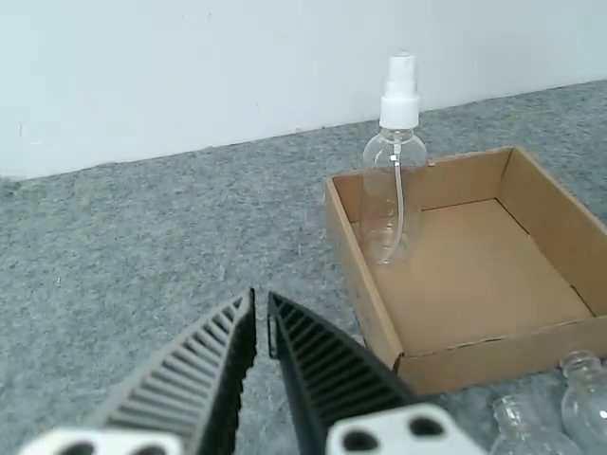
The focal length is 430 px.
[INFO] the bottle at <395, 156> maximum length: 178 millimetres
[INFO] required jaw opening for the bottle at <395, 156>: 49 millimetres
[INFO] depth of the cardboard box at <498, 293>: 359 millimetres
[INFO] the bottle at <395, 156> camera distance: 323 millimetres
